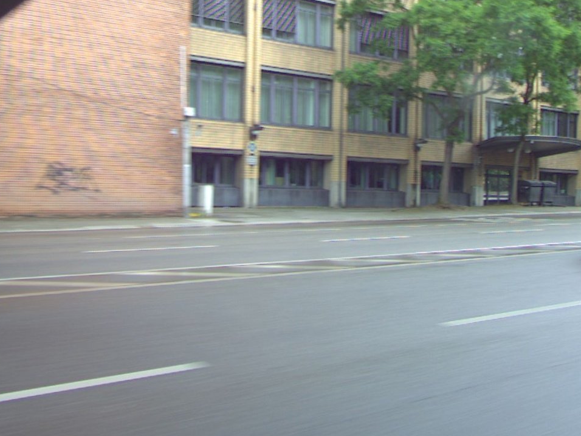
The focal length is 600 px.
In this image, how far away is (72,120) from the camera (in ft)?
65.6

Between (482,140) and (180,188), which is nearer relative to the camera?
(180,188)

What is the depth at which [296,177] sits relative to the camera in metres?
33.4

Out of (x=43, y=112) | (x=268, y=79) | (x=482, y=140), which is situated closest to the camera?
(x=43, y=112)

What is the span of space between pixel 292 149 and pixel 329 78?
4692mm

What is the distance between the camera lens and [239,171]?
99.4 feet

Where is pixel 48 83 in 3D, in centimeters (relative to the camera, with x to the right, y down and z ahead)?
(-830, -444, 1942)

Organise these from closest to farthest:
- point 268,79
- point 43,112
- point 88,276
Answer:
point 88,276 < point 43,112 < point 268,79

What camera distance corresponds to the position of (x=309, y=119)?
3333 centimetres

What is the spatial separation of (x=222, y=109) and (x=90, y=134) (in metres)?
10.1

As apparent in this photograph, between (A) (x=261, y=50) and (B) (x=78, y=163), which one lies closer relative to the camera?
(B) (x=78, y=163)

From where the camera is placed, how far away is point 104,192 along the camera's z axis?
2095 centimetres

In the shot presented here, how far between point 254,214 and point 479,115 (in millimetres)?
22979

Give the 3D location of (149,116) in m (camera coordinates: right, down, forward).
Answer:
(-5.29, -3.65, 21.80)

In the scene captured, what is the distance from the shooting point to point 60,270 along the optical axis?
8064 millimetres

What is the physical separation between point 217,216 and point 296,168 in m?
12.5

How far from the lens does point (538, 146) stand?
4396cm

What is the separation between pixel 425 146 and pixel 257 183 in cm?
1233

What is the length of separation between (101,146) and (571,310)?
56.0ft

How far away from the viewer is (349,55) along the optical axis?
3407 centimetres

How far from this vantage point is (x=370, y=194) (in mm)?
36089

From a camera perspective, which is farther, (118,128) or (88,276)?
(118,128)

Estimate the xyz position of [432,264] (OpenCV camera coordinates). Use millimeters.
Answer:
(2248, 711, 10255)
